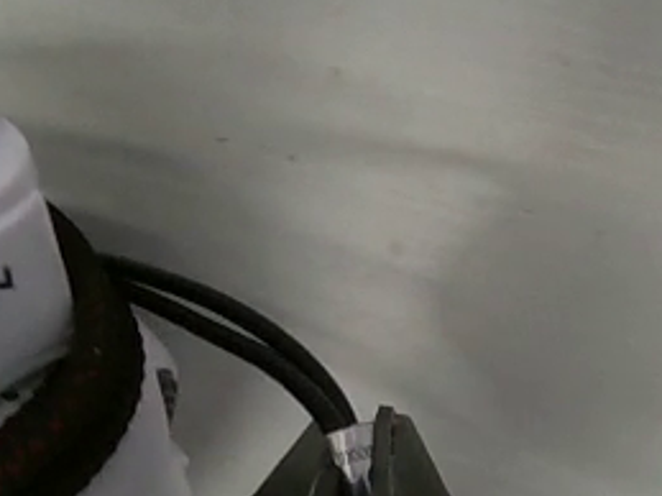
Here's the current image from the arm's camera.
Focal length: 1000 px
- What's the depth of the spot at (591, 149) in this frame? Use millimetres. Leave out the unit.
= 159
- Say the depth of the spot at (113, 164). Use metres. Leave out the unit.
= 0.194
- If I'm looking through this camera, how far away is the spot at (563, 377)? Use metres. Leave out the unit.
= 0.171
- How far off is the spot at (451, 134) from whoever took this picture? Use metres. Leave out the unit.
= 0.167
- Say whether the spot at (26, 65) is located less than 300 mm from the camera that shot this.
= yes
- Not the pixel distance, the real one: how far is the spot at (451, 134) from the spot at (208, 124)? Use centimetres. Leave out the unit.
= 4.5
